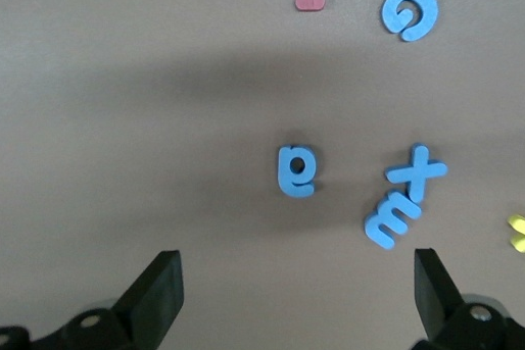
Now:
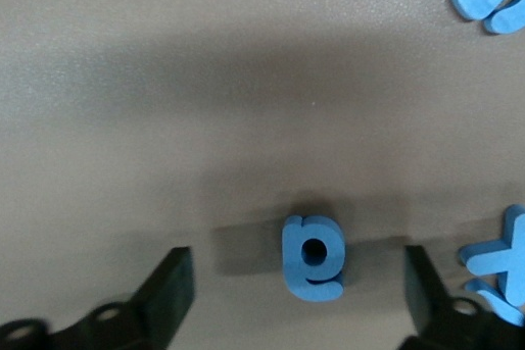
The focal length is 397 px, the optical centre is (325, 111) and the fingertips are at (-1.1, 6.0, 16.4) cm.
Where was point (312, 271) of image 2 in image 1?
[295, 178]
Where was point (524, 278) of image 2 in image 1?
[420, 185]
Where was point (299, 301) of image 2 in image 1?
[287, 197]
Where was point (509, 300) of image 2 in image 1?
[412, 199]
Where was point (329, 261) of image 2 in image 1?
[306, 171]
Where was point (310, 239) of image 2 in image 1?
[295, 157]
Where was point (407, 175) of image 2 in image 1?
[354, 123]
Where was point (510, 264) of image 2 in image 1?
[412, 177]
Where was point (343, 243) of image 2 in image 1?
[315, 160]
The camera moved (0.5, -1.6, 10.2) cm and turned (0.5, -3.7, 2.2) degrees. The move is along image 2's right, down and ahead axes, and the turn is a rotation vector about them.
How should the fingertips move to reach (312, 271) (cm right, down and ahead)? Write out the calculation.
Match in image 1: (295, 178)
Lens distortion: small
Without the rotation = (295, 178) rotated by (-0.5, 3.7, -2.2) degrees = (323, 182)
Shift in y = 182 − 271 = -89 px
Pixels from centre = 182 − 111 = 71 px
Depth = (focal length × move down − pixels from centre × move ahead) ÷ shift = (397 × (-1.6) − 71 × 10.2) ÷ (-89) = (-635.2 − 724.2) ÷ (-89) = -1359.4 ÷ (-89) = 15.3 cm
Right of the camera = (x − centre x) × depth ÷ focal length = (312 − 325) × 15.3 ÷ 397 = -0.5 cm
Down from the camera = (y − centre y) × depth ÷ focal length = (271 − 111) × 15.3 ÷ 397 = 6.2 cm
From the fingertips = (right, down, depth) − fingertips = (-0.5, 6.2, 15.3) − (-1.1, 6.0, 16.4) = (0.6, 0.2, -1.1) cm
Between the fingers? yes
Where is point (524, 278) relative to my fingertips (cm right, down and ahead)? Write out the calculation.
Match in image 1: (420, 185)
Lens distortion: small
Without the rotation = (420, 185) rotated by (-0.5, 3.7, -2.2) degrees = (451, 186)
Shift in y = 186 − 278 = -92 px
Pixels from centre = 186 − 111 = 75 px
Depth = (focal length × move down − pixels from centre × move ahead) ÷ shift = (397 × (-1.6) − 75 × 10.2) ÷ (-92) = (-635.2 − 765) ÷ (-92) = -1400.2 ÷ (-92) = 15.2 cm
Right of the camera = (x − centre x) × depth ÷ focal length = (524 − 325) × 15.2 ÷ 397 = 7.6 cm
Down from the camera = (y − centre y) × depth ÷ focal length = (278 − 111) × 15.2 ÷ 397 = 6.4 cm
From the fingertips = (right, down, depth) − fingertips = (7.6, 6.4, 15.2) − (-1.1, 6.0, 16.4) = (8.7, 0.4, -1.2) cm
Between the fingers? no
